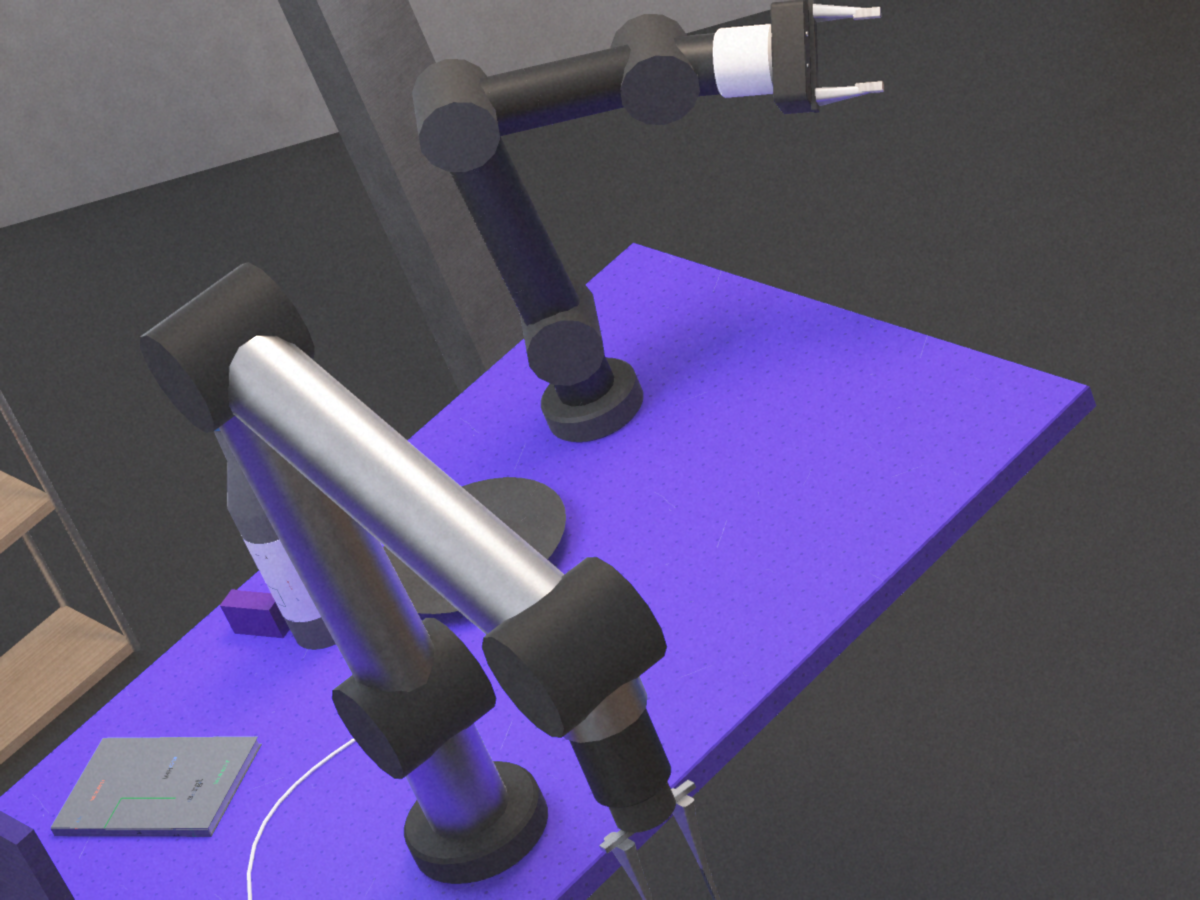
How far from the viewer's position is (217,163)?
6.902 metres

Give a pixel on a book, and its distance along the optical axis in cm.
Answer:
[156,787], 417.1 cm

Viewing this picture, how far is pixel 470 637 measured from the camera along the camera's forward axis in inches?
165.55

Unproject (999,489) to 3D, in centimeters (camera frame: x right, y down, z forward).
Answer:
(40.4, 4.0, 412.4)

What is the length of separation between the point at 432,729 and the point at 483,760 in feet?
0.312

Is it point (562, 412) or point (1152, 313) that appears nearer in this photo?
point (562, 412)

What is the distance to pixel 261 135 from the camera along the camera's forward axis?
686.4cm

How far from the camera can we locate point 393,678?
378.8 centimetres

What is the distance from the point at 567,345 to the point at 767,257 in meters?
1.818

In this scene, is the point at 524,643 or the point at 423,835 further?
the point at 423,835

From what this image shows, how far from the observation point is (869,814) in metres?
5.080

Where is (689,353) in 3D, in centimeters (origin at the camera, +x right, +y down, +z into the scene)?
(9.8, -10.6, 446.7)

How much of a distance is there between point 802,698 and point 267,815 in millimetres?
1346

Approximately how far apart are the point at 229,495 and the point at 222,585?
1774 millimetres

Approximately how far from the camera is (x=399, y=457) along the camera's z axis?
11.500ft

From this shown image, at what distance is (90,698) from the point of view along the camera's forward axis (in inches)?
229.91

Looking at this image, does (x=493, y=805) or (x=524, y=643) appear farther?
(x=493, y=805)

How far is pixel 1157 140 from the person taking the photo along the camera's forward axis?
600.5 cm
